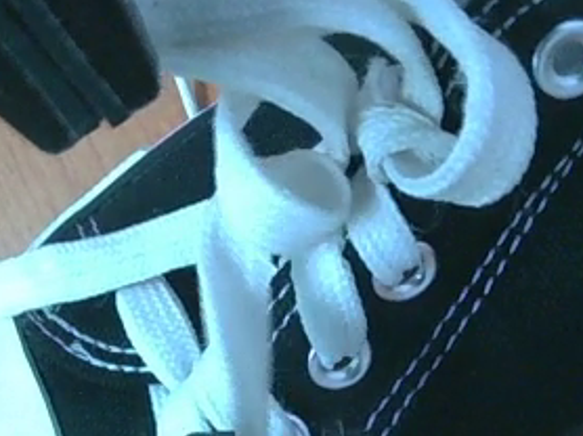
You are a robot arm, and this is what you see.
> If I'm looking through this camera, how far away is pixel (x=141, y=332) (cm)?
Its depth is about 12.7 centimeters.
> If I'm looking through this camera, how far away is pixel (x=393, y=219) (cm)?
Its depth is about 10.4 centimeters.
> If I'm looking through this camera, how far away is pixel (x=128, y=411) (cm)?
Its depth is about 13.2 centimeters.
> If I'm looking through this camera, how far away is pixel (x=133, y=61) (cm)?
Its depth is about 7.2 centimeters.
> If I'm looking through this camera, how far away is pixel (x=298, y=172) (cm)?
Its depth is about 10.0 centimeters.
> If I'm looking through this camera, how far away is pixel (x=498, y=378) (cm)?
Its depth is about 11.8 centimeters.
